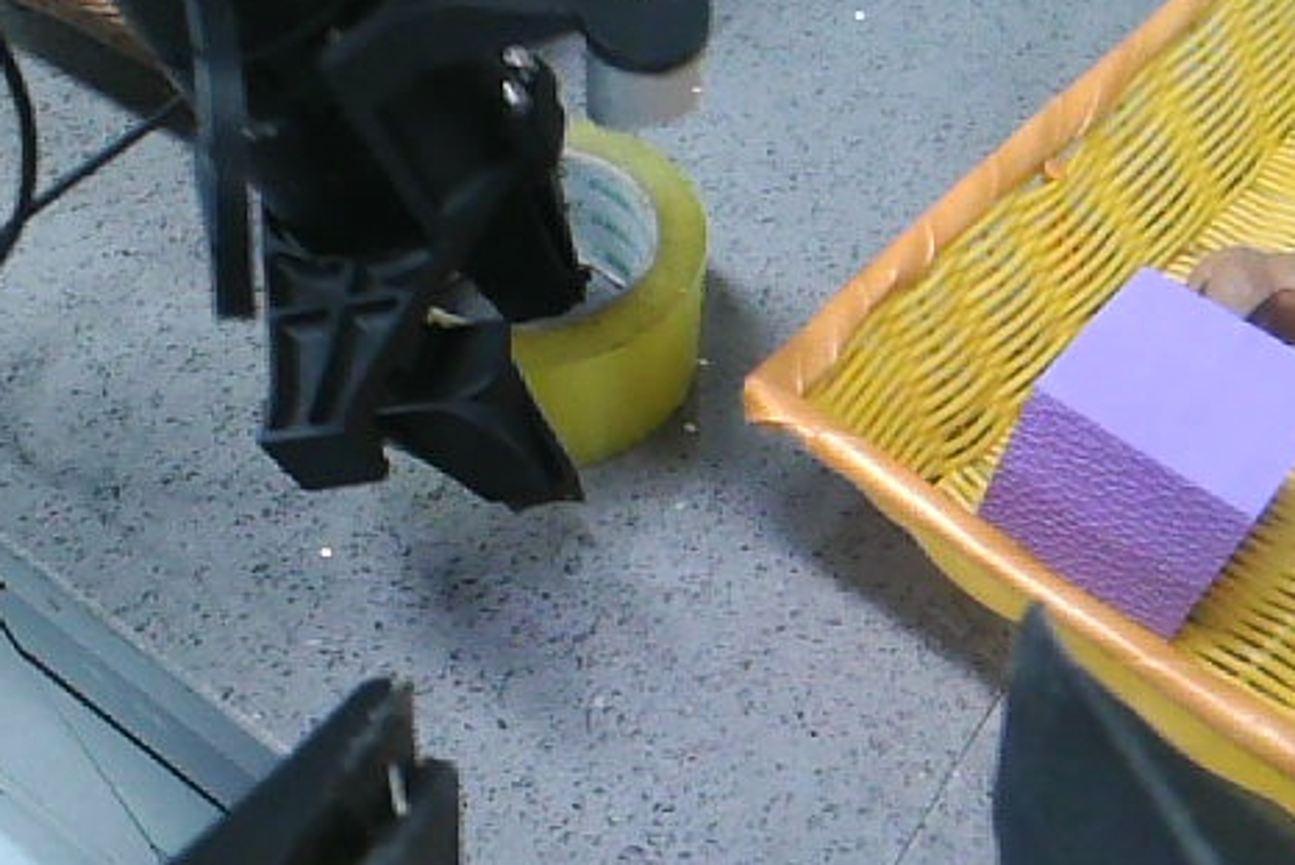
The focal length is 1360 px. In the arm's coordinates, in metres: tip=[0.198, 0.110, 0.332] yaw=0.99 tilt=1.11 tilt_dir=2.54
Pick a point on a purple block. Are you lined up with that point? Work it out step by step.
Purple block: at (1165, 449)
Going straight down, the gripper lands: below the picture
Gap right in the picture: about 0.111 m
Gap up in the picture: about 0.157 m
Picture right, in the arm's axes = (cos(yaw), sin(yaw)) = (cos(0.99), sin(0.99)) = (0.549, 0.836)
Picture up, in the arm's axes = (-sin(yaw), cos(yaw)) = (-0.836, 0.549)
Move = gap right * picture right + gap up * picture up = 0.111 * (0.549, 0.836) + 0.157 * (-0.836, 0.549) = (-0.070, 0.179) m
New position = tip + move = (0.198, 0.110) + (-0.070, 0.179) = (0.128, 0.289) m
Length of the move = sqrt((-0.070)^2 + 0.179^2) = 0.192 m
Lined up (within 0.02 m)? 0.192 >= 0.02, so no
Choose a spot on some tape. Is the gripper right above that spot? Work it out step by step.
Tape: at (648, 301)
Going straight down, the gripper lands: below the picture
Gap right in the picture: about -0.012 m
Gap up in the picture: about 0.229 m
Picture right, in the arm's axes = (cos(yaw), sin(yaw)) = (cos(0.99), sin(0.99)) = (0.549, 0.836)
Picture up, in the arm's axes = (-sin(yaw), cos(yaw)) = (-0.836, 0.549)
Move = gap right * picture right + gap up * picture up = -0.012 * (0.549, 0.836) + 0.229 * (-0.836, 0.549) = (-0.198, 0.116) m
New position = tip + move = (0.198, 0.110) + (-0.198, 0.116) = (0.000, 0.226) m
Length of the move = sqrt((-0.198)^2 + 0.116^2) = 0.229 m
Lined up (within 0.02 m)? 0.229 >= 0.02, so no
